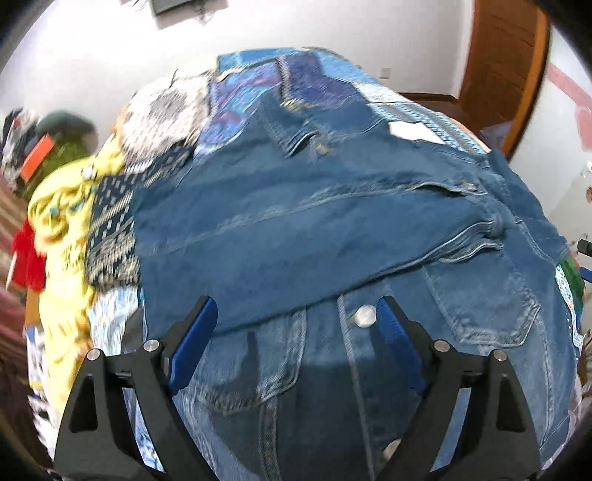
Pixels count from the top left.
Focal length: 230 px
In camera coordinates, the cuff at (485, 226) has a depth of 172 mm.
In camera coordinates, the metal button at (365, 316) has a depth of 155 mm.
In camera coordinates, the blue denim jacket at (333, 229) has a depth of 202 mm.
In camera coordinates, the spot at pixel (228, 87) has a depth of 457 mm.
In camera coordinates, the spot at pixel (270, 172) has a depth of 256 mm.
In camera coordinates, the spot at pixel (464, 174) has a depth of 240 mm.
